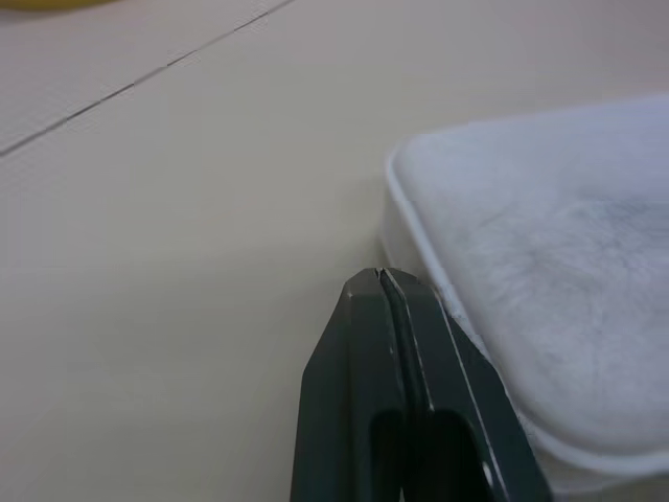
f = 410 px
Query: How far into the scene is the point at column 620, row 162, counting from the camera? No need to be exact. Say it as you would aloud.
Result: Ten centimetres.
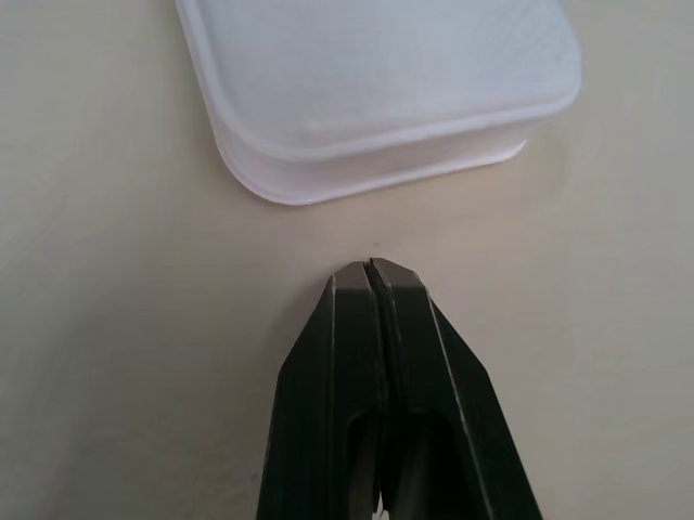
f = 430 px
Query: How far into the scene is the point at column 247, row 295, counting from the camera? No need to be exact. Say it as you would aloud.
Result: Ten centimetres.
